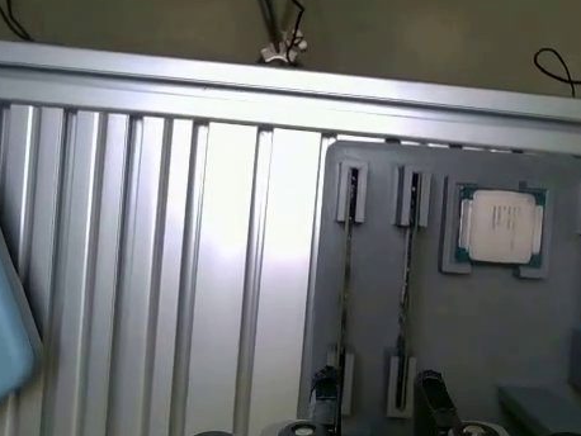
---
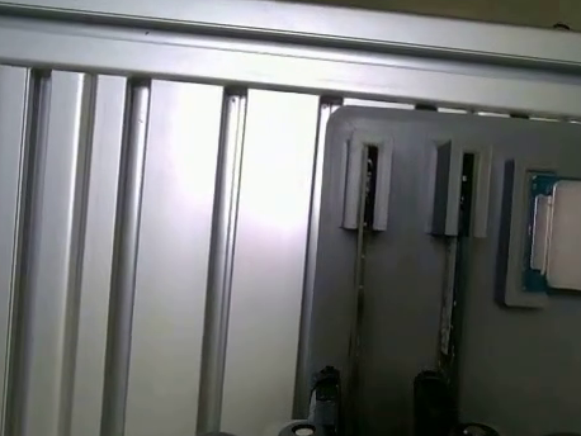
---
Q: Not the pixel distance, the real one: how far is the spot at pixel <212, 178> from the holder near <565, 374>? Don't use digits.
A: Sixteen centimetres
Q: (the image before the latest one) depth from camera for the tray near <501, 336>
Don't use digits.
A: Twenty-nine centimetres
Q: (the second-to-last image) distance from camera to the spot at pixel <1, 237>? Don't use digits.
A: Twenty-nine centimetres
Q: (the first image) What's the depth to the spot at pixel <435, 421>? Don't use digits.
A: Eleven centimetres
